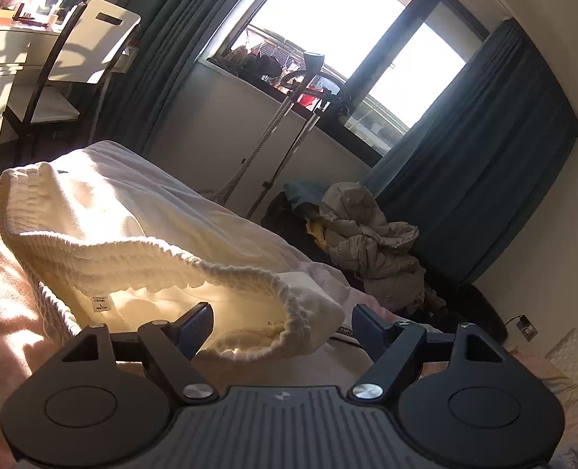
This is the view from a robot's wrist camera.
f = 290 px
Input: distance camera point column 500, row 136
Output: 139.1 cm
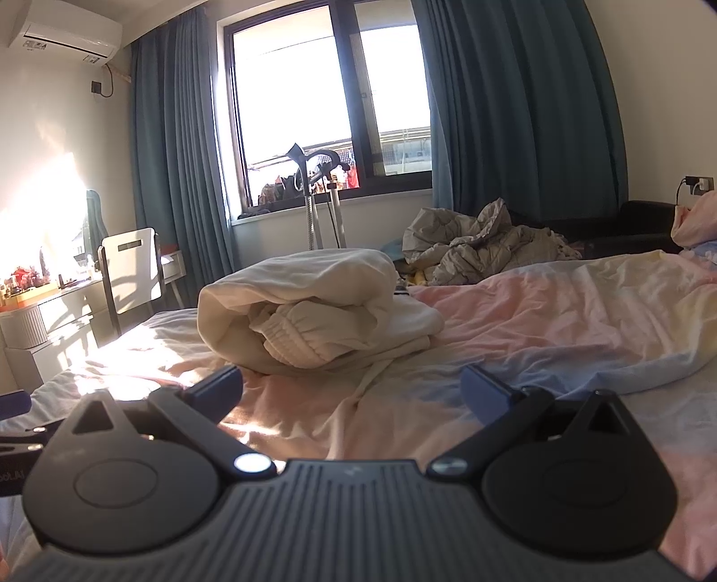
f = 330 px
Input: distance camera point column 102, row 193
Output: 155.7 cm
